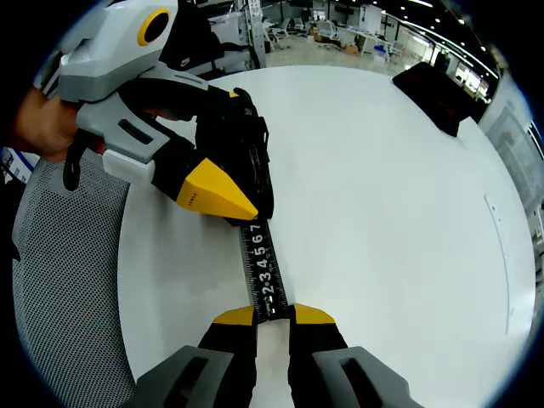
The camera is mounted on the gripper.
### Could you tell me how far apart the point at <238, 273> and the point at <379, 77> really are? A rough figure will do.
52 centimeters

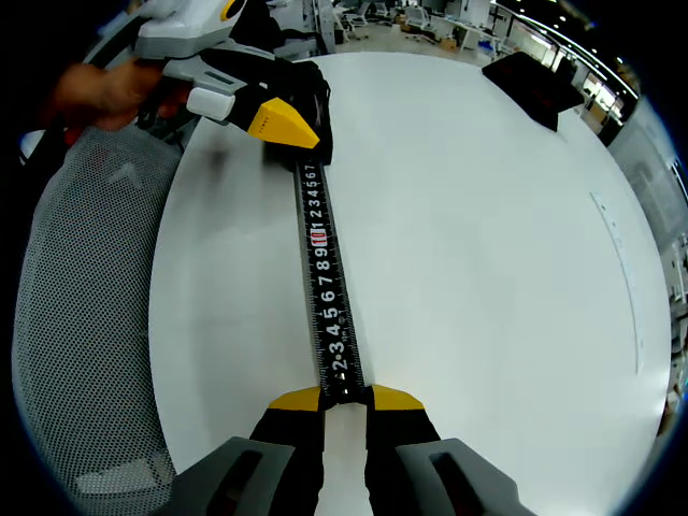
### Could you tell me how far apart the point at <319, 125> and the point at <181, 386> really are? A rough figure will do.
23 centimeters

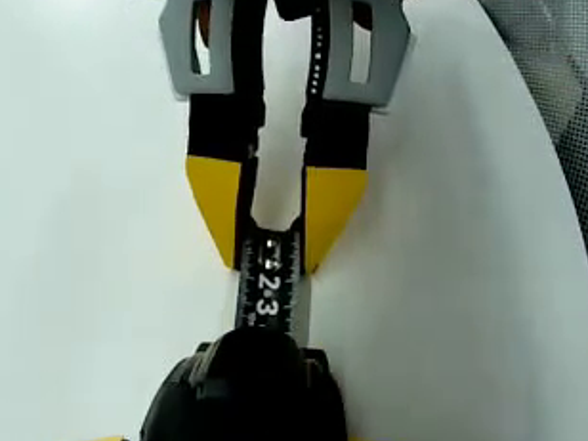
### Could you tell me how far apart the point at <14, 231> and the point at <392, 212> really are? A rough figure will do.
19 centimeters

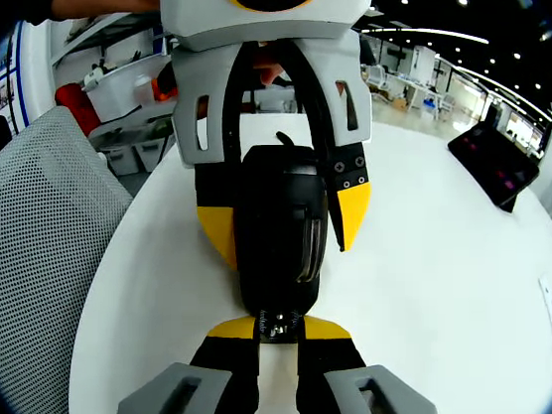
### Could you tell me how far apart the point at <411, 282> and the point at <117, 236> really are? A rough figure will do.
28 centimeters

